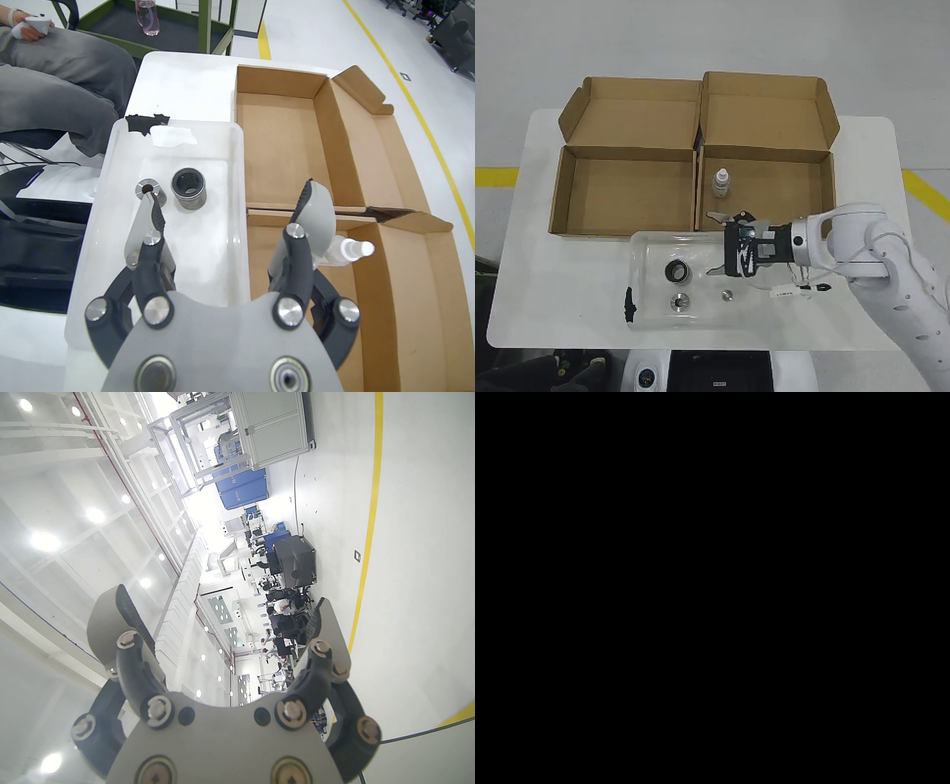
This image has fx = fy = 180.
Looking at this photo, would you say the point at [346, 211] is nearer to the camera than the point at [43, 213]?
Yes
Which is closest to the camera between the point at [326, 241] and the point at [225, 360]? Reply in plain English.
Depth-wise, of the point at [326, 241] and the point at [225, 360], the nearer is the point at [225, 360].
For the point at [372, 302] and the point at [294, 339], how much farther from the camera is the first in mm? A rough figure will do. Reply in plain English.
From the viewpoint, the point at [372, 302] is farther than the point at [294, 339] by approximately 208 mm.
What is the distance between the camera and the point at [87, 354] in mm? A rough figure will do. Reply in plain English.
From the lens, the point at [87, 354] is about 228 mm away.
Measure the straight-line distance from the point at [346, 211] to the point at [225, 360]. Answer in mm. A rough figure will do. Reply in plain English.
Between the point at [346, 211] and the point at [225, 360], the distance is 295 mm.
